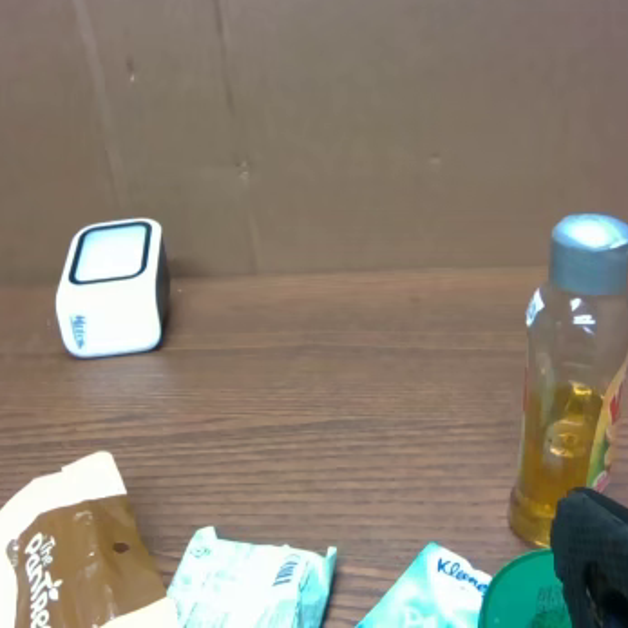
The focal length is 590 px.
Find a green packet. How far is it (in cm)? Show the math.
Position in the image: (245, 583)
Edge pixels: (177, 573), (327, 598)
Size in pixels = √((327 − 177)² + (598 − 573)²) = 152 px
Actual size ≈ 7.2 cm
Depth = focal length × actual size / size in pixels = 590 × 7.2 / 152 = 27.9 cm
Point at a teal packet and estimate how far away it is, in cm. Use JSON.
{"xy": [433, 599], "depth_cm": 24.6}
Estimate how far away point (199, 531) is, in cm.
31.2
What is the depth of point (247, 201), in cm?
62.1
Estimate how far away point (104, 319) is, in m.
0.510
